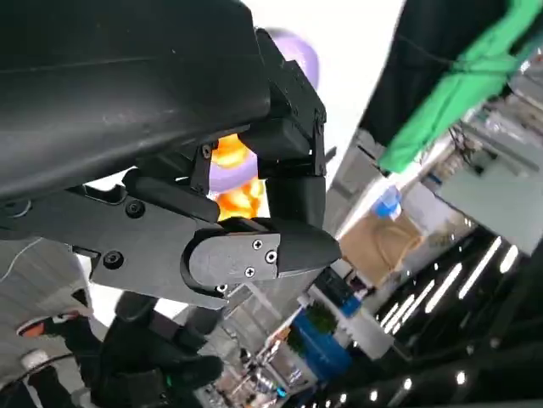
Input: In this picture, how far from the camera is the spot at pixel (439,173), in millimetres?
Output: 5691 millimetres from the camera.
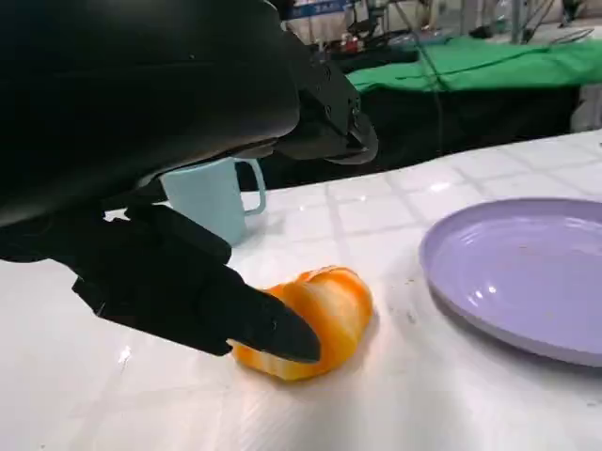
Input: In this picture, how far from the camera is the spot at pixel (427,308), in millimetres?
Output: 273 millimetres from the camera.
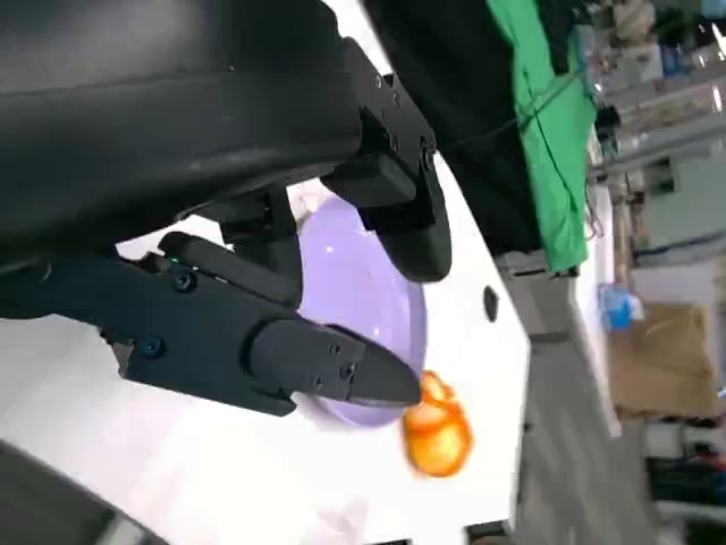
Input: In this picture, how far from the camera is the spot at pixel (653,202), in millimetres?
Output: 1176 millimetres from the camera.
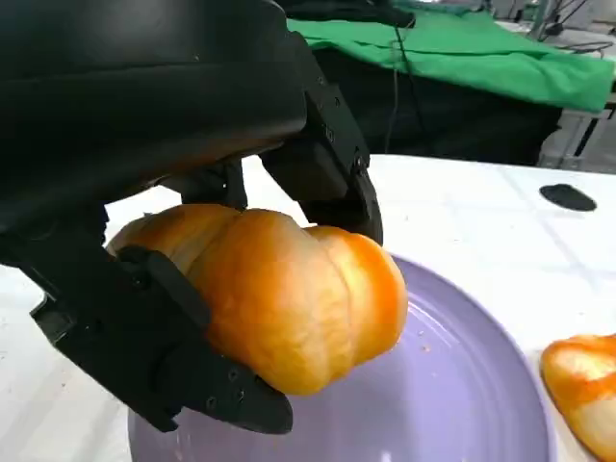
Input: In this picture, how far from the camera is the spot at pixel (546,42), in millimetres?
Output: 987 millimetres from the camera.
